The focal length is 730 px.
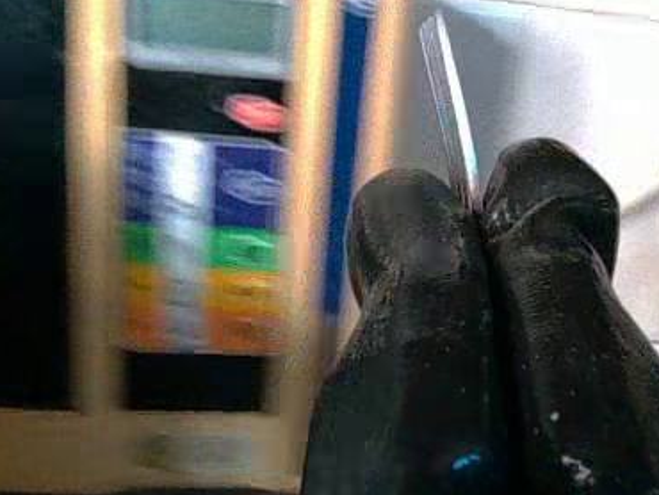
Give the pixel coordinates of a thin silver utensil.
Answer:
(447,105)

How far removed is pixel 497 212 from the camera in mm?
90

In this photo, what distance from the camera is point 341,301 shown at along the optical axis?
34.0 centimetres

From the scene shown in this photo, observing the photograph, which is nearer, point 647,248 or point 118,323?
point 118,323

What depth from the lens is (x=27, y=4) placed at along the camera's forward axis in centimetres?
30.0

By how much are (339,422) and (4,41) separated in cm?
29.2

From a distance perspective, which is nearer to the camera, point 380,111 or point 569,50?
point 380,111

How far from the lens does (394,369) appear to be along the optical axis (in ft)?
0.204

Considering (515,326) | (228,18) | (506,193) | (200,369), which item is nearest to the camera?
(515,326)

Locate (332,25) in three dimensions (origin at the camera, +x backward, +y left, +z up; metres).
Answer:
(-0.302, -0.001, 0.094)

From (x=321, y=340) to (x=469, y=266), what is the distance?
0.892ft

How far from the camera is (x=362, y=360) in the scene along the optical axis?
6.5 cm

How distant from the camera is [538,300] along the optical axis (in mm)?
69

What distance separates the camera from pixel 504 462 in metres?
0.059

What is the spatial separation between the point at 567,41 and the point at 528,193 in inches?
16.33

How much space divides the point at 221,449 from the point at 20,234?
0.133m

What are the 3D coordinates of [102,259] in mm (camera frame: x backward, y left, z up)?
(-328, 96, -4)

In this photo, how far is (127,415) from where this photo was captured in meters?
0.352
